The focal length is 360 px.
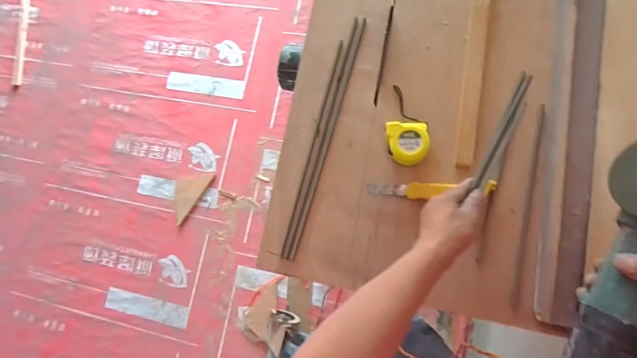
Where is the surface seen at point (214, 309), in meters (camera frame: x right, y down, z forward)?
(-0.432, 0.543, 1.490)

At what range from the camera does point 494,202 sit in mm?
595

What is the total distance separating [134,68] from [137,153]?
0.401m

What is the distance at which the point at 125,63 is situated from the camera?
1664 mm

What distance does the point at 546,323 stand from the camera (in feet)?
1.757

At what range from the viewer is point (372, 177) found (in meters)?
0.629

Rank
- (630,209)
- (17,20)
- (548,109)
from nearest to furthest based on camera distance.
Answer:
(630,209) → (548,109) → (17,20)

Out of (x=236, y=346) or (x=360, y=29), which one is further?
(x=236, y=346)

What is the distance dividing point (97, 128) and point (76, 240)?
52.2 cm

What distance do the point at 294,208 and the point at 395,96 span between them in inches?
10.67

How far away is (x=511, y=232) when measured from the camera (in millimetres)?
585

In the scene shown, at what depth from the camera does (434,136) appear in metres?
0.615

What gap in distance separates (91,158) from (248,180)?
77.0cm

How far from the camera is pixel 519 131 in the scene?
0.599m

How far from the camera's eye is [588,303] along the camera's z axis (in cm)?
37.6

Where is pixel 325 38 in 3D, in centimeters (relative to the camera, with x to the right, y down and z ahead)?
(1.3, -26.6, 67.7)

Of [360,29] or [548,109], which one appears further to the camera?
[360,29]

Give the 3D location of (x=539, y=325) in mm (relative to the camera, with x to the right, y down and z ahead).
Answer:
(337, 224, 544)

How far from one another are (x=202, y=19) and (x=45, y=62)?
2.681 feet

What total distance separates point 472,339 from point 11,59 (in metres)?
2.407

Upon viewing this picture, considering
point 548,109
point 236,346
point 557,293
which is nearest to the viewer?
point 557,293

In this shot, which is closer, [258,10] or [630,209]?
[630,209]

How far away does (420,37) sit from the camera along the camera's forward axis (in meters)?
0.656
